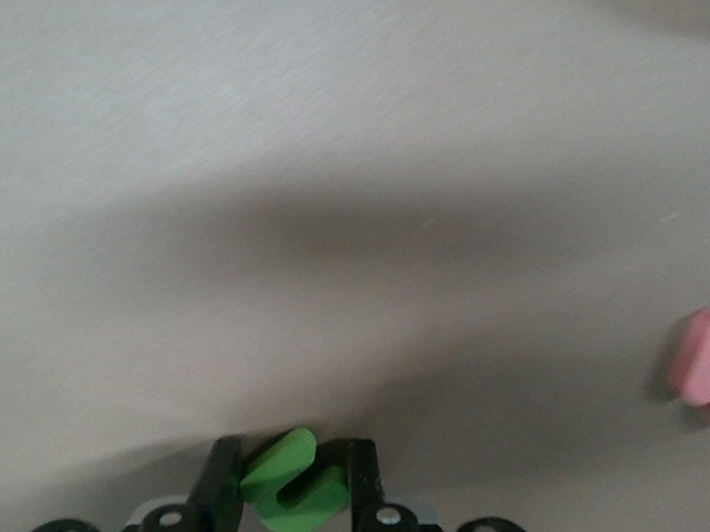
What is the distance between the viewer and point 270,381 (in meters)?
0.16

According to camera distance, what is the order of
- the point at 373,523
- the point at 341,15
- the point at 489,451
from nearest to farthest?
1. the point at 373,523
2. the point at 341,15
3. the point at 489,451

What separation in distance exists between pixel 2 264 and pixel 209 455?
0.245 ft

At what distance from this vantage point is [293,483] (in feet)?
0.49

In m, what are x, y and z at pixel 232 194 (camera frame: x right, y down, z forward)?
(-0.032, -0.019, 0.145)

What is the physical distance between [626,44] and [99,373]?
164 millimetres

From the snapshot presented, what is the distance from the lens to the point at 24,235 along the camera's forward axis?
0.14m

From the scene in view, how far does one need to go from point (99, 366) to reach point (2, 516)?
0.181 feet

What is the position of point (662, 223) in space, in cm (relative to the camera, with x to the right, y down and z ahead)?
(8.3, -1.1, 15.6)

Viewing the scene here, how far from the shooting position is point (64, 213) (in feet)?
0.47

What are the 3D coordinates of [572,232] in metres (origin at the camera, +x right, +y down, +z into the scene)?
(0.058, -0.009, 0.154)

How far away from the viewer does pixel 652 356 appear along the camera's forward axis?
0.16 meters

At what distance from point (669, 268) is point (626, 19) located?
2.64 inches

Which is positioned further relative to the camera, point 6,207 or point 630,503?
point 630,503

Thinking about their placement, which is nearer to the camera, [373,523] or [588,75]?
[373,523]

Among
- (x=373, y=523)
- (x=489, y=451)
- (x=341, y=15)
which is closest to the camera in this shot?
(x=373, y=523)

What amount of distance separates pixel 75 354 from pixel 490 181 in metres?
0.12

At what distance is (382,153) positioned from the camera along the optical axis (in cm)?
14.6

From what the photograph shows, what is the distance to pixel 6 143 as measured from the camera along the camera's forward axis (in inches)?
5.44

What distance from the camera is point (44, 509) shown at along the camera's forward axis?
6.22 inches

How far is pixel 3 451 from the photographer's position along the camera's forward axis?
0.15 m

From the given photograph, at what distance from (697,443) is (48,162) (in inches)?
7.76

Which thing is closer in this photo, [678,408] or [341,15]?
[341,15]
